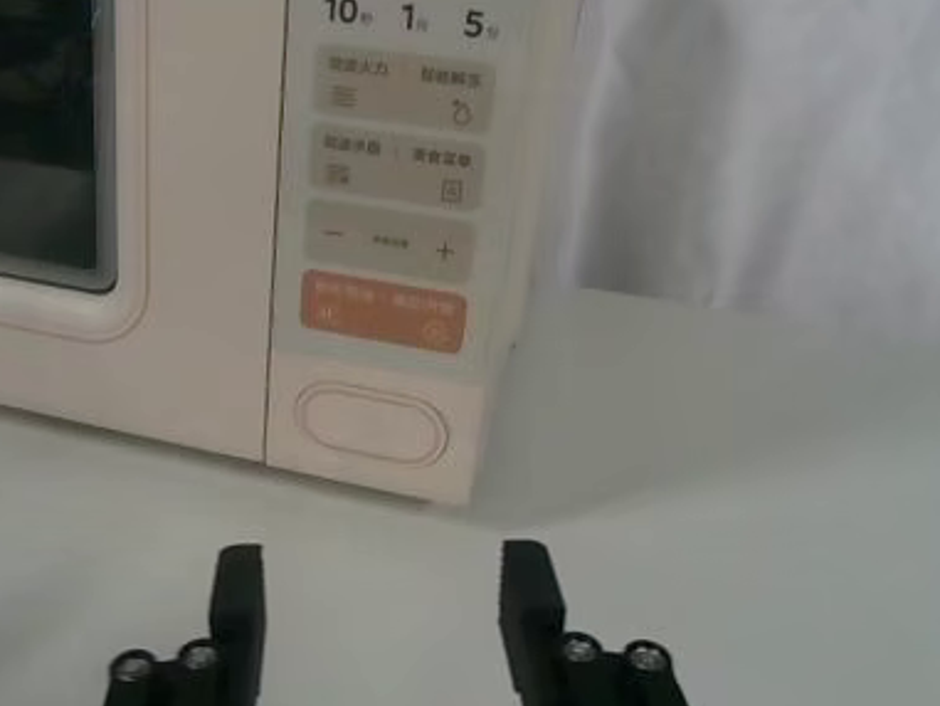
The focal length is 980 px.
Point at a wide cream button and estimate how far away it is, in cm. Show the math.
Position in the image: (351, 420)
Endpoints: (298, 409), (448, 437)
Size in the image = √((448 - 298)² + (437 - 409)²) = 153 px
Actual size ≈ 5.6 cm
Distance = focal length · actual size / size in the image = 980 · 5.6 / 153 = 35.9 cm
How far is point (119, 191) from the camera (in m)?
0.35
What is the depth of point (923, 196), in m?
0.60
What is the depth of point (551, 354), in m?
0.51
